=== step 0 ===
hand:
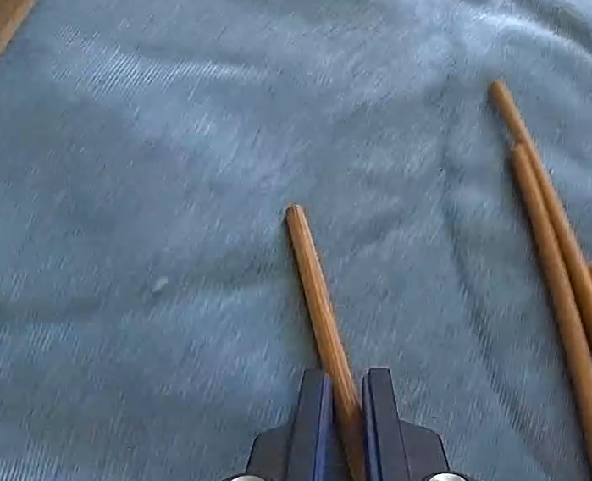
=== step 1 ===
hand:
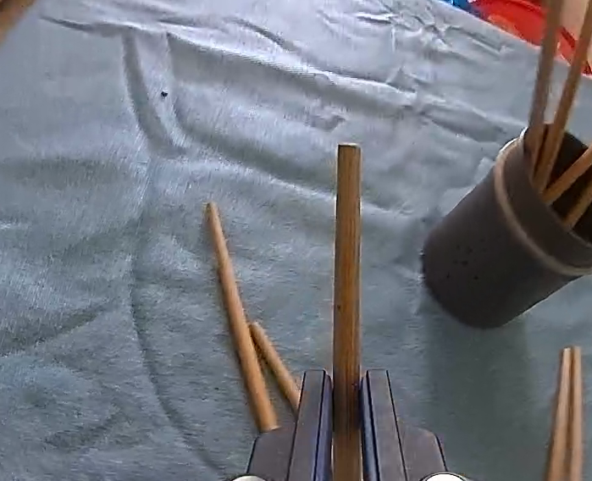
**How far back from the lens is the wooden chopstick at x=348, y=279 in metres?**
Roughly 0.134 m

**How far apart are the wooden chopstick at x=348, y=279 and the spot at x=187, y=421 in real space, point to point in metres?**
Roughly 0.122 m

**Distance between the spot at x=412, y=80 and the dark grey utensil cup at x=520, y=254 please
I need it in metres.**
Roughly 0.217 m

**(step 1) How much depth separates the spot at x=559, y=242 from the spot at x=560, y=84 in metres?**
Roughly 0.288 m

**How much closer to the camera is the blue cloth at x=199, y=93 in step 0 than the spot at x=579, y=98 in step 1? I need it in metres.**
0.360 m

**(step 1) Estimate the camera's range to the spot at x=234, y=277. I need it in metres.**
Roughly 0.257 m

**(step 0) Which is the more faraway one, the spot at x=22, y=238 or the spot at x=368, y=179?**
The spot at x=368, y=179

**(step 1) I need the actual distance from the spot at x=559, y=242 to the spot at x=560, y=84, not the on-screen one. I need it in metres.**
Roughly 0.378 m

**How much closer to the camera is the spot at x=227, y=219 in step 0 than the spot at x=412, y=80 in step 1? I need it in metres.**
0.267 m

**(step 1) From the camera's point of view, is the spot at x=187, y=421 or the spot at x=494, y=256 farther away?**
The spot at x=494, y=256

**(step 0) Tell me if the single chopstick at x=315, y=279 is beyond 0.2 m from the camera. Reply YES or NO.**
NO

